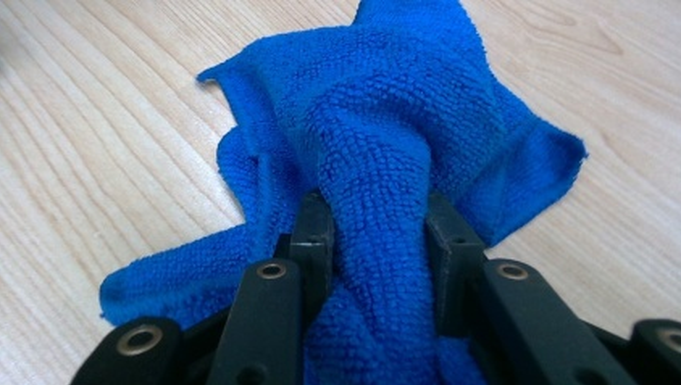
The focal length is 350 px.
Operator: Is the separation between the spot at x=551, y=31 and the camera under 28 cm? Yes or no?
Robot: yes
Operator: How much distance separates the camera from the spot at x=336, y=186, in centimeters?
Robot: approx. 8.8 cm
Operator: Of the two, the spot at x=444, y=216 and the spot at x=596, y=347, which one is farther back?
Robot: the spot at x=444, y=216
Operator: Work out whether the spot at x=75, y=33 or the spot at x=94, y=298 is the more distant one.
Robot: the spot at x=75, y=33
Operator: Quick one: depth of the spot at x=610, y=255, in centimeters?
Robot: approx. 12.1 cm
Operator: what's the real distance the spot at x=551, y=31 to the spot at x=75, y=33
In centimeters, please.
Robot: approx. 22.8 cm
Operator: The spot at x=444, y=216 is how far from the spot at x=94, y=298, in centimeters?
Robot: approx. 11.2 cm
